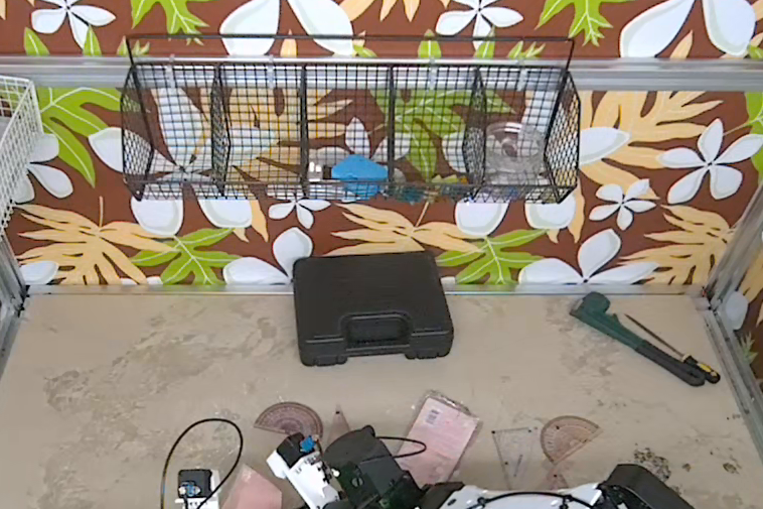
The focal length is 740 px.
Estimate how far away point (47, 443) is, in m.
1.05
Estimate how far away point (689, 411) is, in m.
1.09
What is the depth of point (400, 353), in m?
1.12
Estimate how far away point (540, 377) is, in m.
1.12
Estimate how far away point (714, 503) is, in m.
0.99
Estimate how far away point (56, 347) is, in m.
1.17
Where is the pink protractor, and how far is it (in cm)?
(561, 435), 105.3 cm
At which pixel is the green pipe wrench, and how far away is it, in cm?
(592, 307), 119.5 cm
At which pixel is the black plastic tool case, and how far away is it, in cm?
(345, 303), 117.1 cm
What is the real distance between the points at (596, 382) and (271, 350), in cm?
50.0
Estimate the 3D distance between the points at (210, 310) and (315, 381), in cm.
23.1
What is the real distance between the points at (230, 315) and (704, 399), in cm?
74.3
